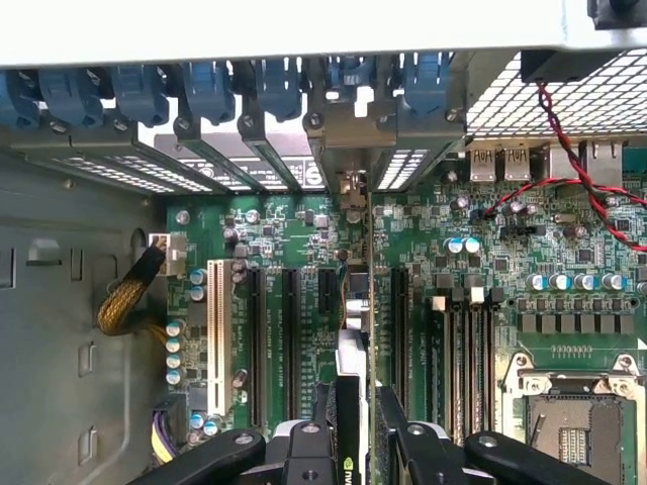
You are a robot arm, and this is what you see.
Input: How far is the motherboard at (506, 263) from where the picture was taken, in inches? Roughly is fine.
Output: 9 inches
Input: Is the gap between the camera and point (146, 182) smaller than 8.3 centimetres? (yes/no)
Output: no
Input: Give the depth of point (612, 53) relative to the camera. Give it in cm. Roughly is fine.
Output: 8 centimetres
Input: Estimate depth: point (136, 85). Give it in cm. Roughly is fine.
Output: 11 centimetres
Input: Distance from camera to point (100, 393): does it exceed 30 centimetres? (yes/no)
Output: no
